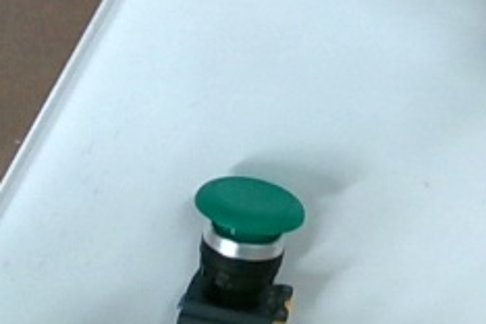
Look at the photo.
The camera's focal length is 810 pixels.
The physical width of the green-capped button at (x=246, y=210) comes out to 3.6 centimetres.
